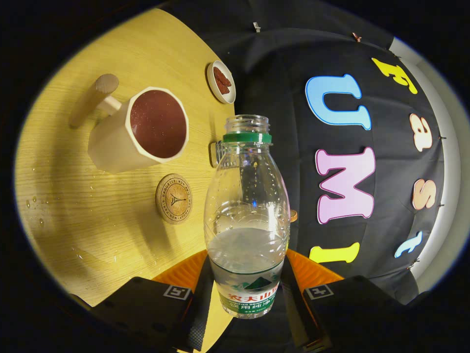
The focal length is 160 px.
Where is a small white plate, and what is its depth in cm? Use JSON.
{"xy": [228, 101], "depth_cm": 54.4}
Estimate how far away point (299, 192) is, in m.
0.64
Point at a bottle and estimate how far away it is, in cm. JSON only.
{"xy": [247, 209], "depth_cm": 9.3}
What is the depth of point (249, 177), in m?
0.09
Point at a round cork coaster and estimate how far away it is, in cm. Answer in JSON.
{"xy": [174, 196], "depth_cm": 24.8}
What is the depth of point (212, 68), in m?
0.42
